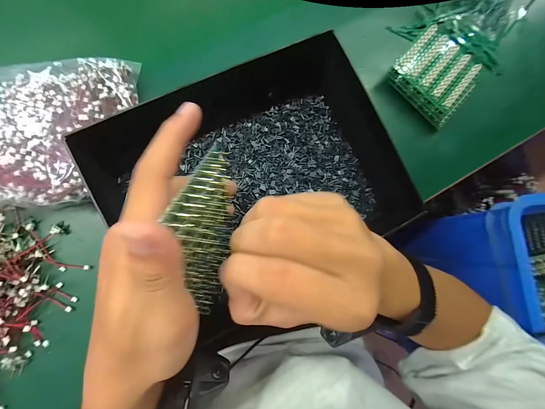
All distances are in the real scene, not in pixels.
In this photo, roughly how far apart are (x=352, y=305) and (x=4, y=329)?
0.319 m

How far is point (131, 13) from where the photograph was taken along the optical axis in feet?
1.752

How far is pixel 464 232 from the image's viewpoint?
0.466 m

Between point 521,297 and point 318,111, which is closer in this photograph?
point 318,111

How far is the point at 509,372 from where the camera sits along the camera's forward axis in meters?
0.218

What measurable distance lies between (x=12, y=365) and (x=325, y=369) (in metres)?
0.323

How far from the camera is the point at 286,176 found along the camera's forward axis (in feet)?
0.821

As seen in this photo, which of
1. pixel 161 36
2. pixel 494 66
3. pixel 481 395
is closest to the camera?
pixel 481 395

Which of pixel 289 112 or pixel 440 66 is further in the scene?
pixel 440 66

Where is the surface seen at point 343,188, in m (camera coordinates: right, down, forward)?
(0.074, -0.017, 0.267)

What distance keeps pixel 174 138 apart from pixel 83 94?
184 mm

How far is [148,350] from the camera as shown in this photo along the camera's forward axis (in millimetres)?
116

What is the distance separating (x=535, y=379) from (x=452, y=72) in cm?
32.4

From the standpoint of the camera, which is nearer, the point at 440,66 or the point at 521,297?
the point at 440,66

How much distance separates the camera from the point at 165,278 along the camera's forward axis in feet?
0.349

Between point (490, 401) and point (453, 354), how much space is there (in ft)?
0.148

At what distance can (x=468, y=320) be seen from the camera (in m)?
0.266

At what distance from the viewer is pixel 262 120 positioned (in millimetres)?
261

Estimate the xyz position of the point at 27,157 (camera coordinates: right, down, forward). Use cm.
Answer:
(-21.3, -4.1, 22.3)

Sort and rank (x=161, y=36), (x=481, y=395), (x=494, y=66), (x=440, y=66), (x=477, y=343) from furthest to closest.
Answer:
(x=161, y=36) > (x=494, y=66) > (x=440, y=66) > (x=477, y=343) > (x=481, y=395)

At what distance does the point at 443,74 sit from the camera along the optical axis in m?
0.312

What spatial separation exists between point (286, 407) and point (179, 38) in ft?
2.414

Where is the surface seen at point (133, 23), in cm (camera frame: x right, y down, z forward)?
(-29.7, -38.5, 54.7)
